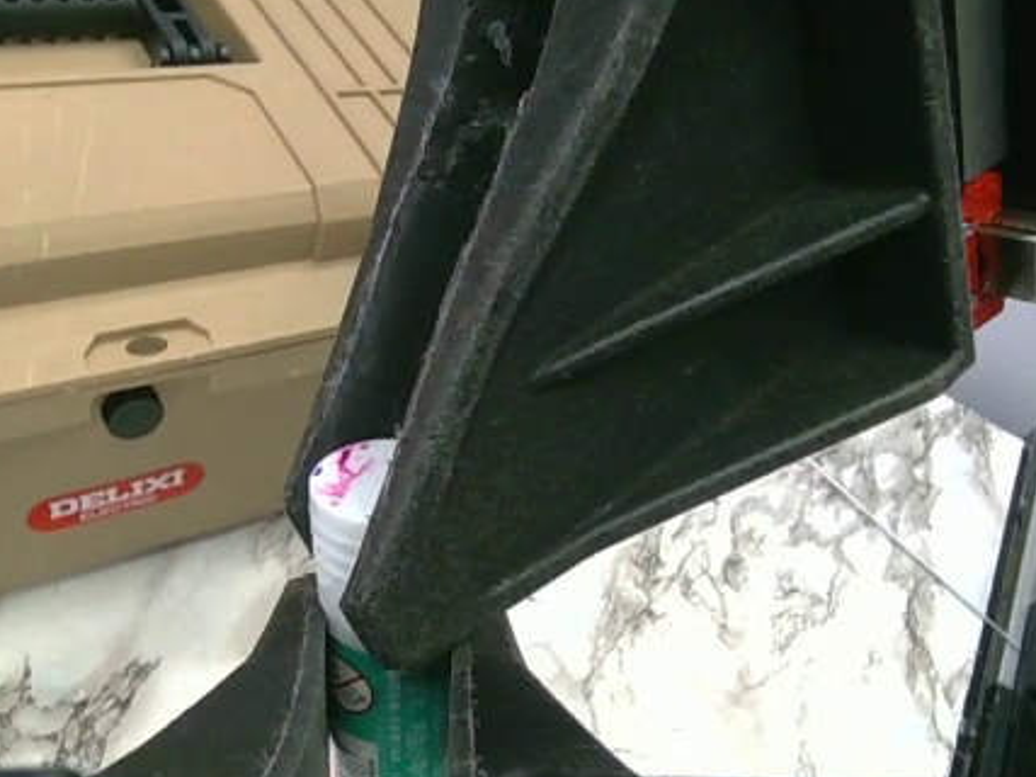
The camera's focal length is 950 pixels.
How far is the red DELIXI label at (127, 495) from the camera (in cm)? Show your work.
Real span: about 7.7 cm
Endpoints: (27, 520), (201, 477)
Apparent span = sqrt((201 - 27)^2 + (520 - 477)^2) = 179 px
Distance = focal length * real span / apparent span = 950 * 7.7 / 179 = 40.9 cm
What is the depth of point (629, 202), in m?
0.104
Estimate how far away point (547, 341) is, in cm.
10.7
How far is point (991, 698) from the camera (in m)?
0.574
